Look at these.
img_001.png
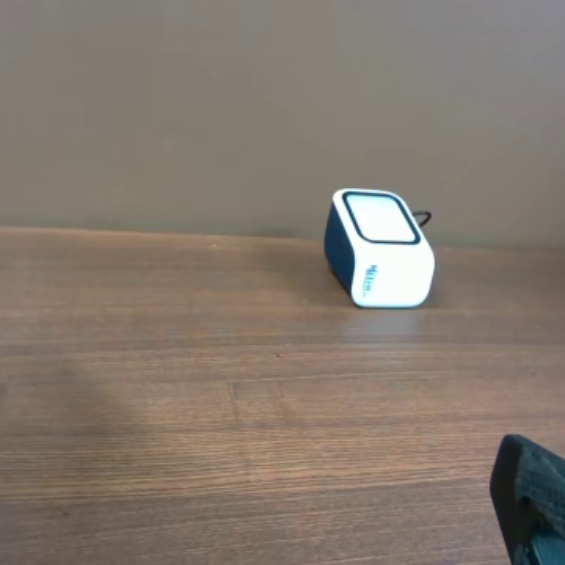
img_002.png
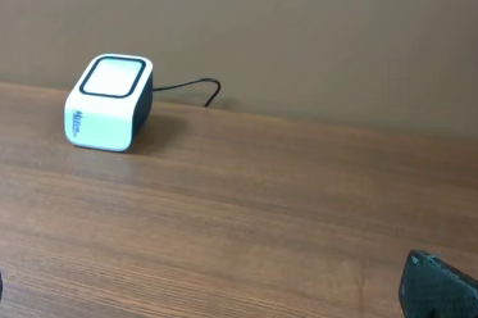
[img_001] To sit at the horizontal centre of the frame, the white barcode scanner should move left.
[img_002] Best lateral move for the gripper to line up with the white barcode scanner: left.
